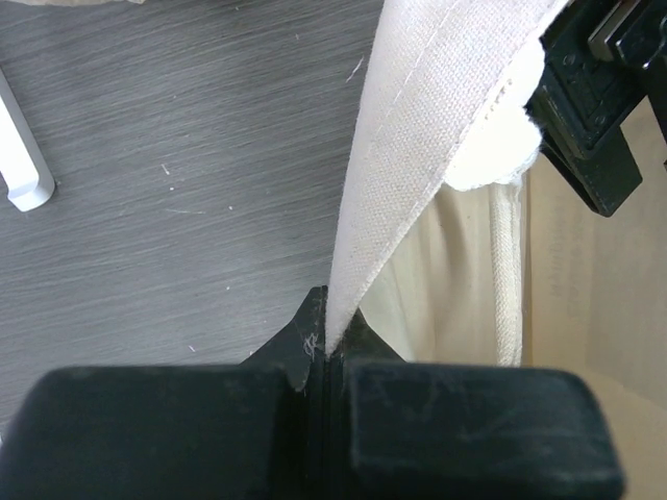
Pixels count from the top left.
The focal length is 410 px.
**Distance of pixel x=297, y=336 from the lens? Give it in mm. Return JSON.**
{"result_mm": 98}

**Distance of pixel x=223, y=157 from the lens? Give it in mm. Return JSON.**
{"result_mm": 357}

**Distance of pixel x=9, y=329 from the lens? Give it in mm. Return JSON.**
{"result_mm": 391}

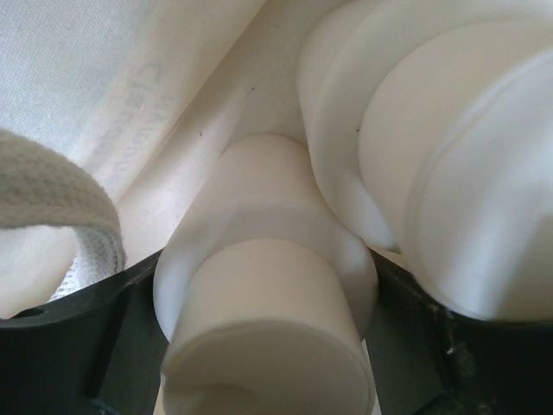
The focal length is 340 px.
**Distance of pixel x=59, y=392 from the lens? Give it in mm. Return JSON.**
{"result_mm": 68}

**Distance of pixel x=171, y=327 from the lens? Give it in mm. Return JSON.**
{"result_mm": 102}

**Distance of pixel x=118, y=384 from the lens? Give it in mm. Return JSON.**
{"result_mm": 91}

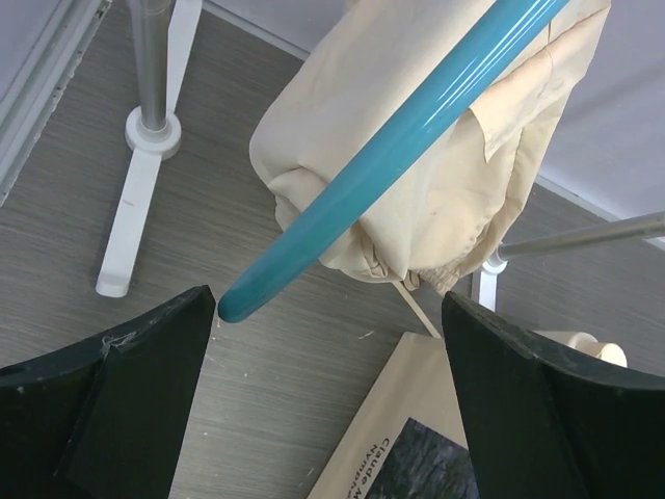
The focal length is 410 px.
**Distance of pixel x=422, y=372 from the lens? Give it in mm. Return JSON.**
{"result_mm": 467}

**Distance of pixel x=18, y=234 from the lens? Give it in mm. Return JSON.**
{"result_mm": 408}

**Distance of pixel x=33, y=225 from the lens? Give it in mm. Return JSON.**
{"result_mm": 414}

